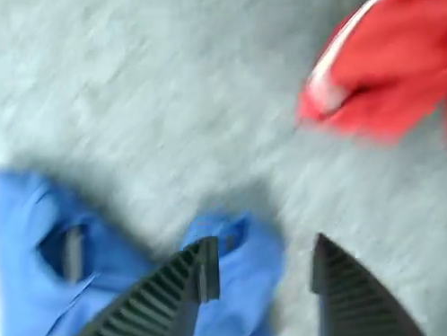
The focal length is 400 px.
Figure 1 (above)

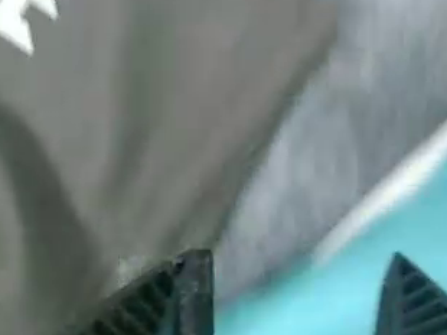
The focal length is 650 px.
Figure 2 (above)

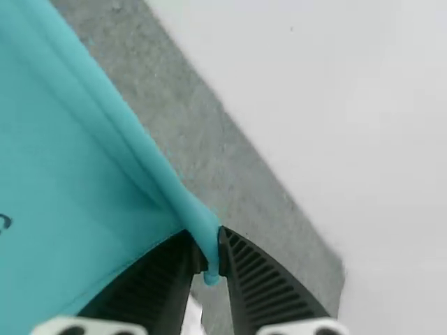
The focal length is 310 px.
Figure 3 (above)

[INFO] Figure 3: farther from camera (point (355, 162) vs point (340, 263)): point (340, 263)
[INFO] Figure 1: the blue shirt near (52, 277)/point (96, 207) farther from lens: point (96, 207)
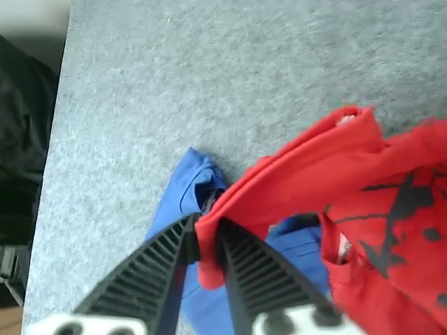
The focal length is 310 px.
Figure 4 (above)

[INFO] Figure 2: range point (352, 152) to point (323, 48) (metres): 0.04
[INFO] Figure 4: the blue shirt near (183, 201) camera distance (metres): 0.26
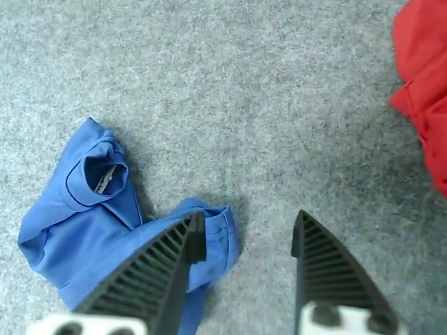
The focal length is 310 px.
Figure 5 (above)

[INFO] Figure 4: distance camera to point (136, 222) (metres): 0.35
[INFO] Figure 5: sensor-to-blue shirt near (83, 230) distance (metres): 0.24
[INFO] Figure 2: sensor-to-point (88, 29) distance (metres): 0.21
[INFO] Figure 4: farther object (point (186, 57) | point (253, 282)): point (186, 57)
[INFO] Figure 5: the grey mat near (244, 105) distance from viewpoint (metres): 0.26
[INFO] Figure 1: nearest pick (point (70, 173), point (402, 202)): point (402, 202)
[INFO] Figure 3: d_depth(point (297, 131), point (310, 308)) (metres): 0.36
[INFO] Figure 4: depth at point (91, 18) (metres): 0.47
